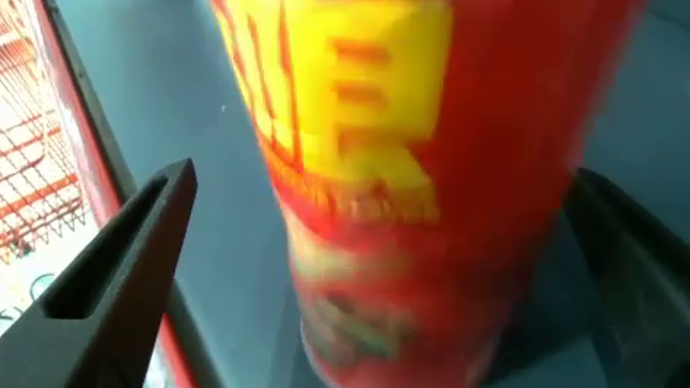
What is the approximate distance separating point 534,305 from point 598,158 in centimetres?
9.3

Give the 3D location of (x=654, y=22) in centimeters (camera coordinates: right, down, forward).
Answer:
(17.9, -9.9, 27.2)

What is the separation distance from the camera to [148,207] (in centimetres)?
10.6

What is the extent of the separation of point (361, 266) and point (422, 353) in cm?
4.1

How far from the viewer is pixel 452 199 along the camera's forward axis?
81 millimetres

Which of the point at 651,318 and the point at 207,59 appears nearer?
the point at 651,318

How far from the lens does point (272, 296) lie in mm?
205

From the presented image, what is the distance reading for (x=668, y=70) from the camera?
0.252 metres

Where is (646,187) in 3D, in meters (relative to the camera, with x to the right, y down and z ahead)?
(0.140, -0.003, 0.219)

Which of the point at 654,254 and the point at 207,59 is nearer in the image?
the point at 654,254

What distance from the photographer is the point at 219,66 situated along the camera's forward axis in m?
0.299

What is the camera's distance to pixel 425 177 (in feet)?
0.250

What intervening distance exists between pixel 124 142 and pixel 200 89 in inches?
2.13

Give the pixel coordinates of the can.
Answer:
(393, 149)

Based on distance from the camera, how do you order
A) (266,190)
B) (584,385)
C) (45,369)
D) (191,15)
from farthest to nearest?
(191,15) > (266,190) > (584,385) > (45,369)

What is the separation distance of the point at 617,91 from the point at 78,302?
26.6cm

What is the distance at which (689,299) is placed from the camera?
0.262 ft

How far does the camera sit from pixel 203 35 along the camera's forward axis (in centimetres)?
32.0
